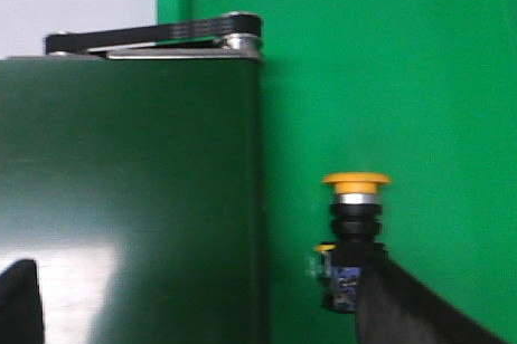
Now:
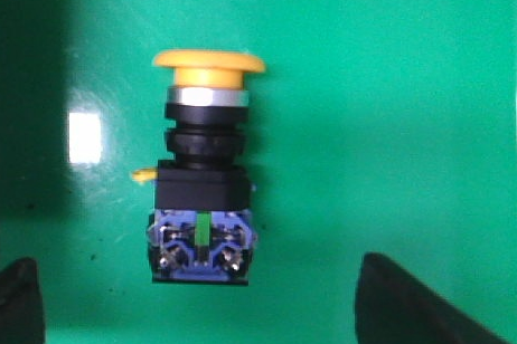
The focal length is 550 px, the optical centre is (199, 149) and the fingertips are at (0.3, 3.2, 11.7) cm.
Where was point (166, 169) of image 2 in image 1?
[339, 242]
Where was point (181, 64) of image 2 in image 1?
[344, 180]
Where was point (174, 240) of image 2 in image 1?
[346, 287]
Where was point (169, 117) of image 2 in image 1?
[332, 213]
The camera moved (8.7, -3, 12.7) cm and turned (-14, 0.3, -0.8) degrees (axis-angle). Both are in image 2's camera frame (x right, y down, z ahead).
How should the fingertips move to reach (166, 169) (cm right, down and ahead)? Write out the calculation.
Same point in image 1: (339, 242)
Lens distortion: small
Corrected for the turn = (339, 242) rotated by (14, -0.3, 0.8) degrees = (334, 109)
Parallax in x = 334 - 166 = 168 px
Pixels from centre = 334 - 199 = 135 px
Depth = (focal length × move right - pixels from centre × move ahead) / parallax = (550 × 8.7 - 135 × 12.7) / 168 = (4785 - 1714.5) / 168 = 3070.5 / 168 = 18.3 cm
Right of the camera = (x - centre x) × depth / focal length = (166 - 199) × 18.3 / 550 = -1.1 cm
Down from the camera = (y - centre y) × depth / focal length = (169 - 149) × 18.3 / 550 = 0.7 cm
Offset = (right, down, depth) - fingertips = (-1.1, 0.7, 18.3) - (0.3, 3.2, 11.7) = (-1.4, -2.5, 6.6) cm
Would the fingertips close on that exact spot? no
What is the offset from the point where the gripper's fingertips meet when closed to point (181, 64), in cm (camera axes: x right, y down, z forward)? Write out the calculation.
Same point in image 1: (344, 180)
Lens distortion: small
Corrected for the turn = (344, 180) rotated by (14, -0.3, 0.8) degrees = (344, 46)
Parallax in x = 344 - 181 = 163 px
Pixels from centre = 344 - 199 = 145 px
Depth = (focal length × move right - pixels from centre × move ahead) / parallax = (550 × 8.7 - 145 × 12.7) / 163 = (4785 - 1841.5) / 163 = 2943.5 / 163 = 18.1 cm
Right of the camera = (x - centre x) × depth / focal length = (181 - 199) × 18.1 / 550 = -0.6 cm
Down from the camera = (y - centre y) × depth / focal length = (64 - 149) × 18.1 / 550 = -2.8 cm
Offset = (right, down, depth) - fingertips = (-0.6, -2.8, 18.1) - (0.3, 3.2, 11.7) = (-0.9, -6.0, 6.4) cm
Would the fingertips close on that exact spot? no
